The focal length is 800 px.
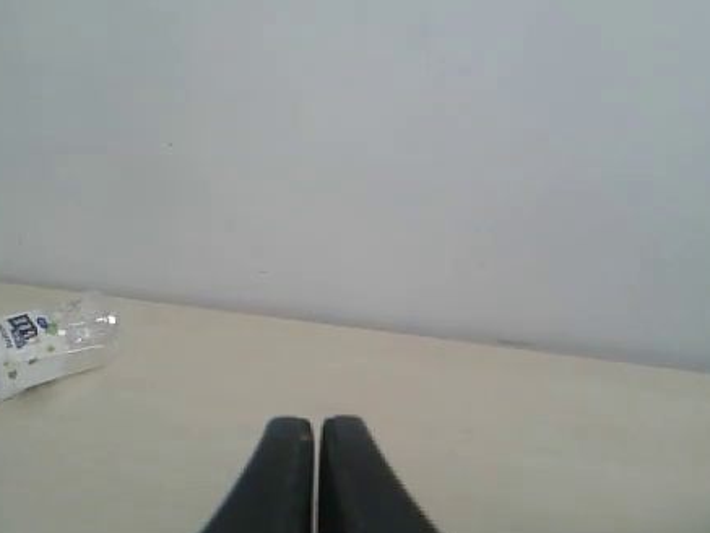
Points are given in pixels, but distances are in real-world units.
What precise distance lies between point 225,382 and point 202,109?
0.801 feet

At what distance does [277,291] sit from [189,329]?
0.314 feet

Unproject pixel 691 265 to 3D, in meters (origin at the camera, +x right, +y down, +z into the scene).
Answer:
(0.306, -0.001, 0.754)

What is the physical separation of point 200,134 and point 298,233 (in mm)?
131

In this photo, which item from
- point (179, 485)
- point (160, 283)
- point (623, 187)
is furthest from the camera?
point (160, 283)

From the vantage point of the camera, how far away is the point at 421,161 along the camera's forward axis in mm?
722

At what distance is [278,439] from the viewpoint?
4.23 inches

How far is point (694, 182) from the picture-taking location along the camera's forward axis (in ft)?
2.343

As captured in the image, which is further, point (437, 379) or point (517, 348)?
point (517, 348)

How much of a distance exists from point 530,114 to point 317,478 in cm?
62.6

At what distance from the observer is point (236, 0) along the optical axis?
66.4cm

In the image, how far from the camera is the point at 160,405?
2.141ft

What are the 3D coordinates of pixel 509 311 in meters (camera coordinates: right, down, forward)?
(0.150, 0.043, 0.792)

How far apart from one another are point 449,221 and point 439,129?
0.091m

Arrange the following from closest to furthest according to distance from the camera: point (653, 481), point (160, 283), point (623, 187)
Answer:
point (653, 481)
point (623, 187)
point (160, 283)

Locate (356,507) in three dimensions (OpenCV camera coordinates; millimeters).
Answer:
(0, 27, 90)

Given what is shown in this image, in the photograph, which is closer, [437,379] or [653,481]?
[653,481]

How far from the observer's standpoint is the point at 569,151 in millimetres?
708

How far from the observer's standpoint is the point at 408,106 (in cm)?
69.8

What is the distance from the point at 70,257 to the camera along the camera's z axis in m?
0.800

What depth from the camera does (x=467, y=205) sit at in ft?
2.429

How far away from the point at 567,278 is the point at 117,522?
1.503 feet

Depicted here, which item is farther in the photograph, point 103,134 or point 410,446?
point 103,134
